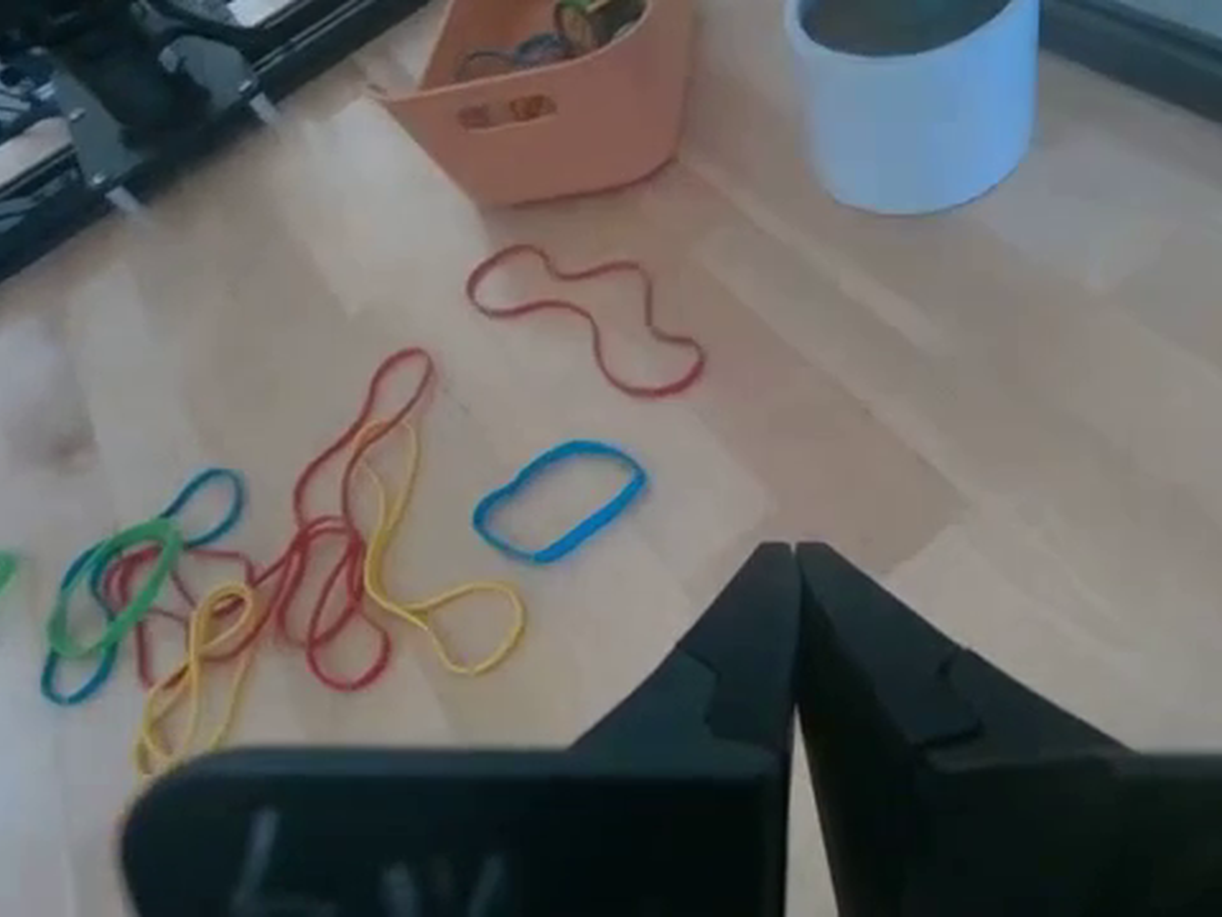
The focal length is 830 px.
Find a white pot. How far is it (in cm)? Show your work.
Position in the image: (920, 118)
Edges: (805, 106), (1032, 106)
Span in the image = 1032 - 805 = 227 px
Real span ≈ 9.0 cm
Depth = focal length × real span / span in the image = 830 × 9.0 / 227 = 32.9 cm
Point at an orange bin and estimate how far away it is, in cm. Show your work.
Position in the image: (546, 131)
Edges: (383, 103), (683, 103)
Span in the image = 683 - 383 = 300 px
Real span ≈ 13.6 cm
Depth = focal length × real span / span in the image = 830 × 13.6 / 300 = 37.6 cm
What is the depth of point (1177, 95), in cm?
34.4
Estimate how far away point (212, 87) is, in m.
0.53
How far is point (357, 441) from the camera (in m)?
0.37
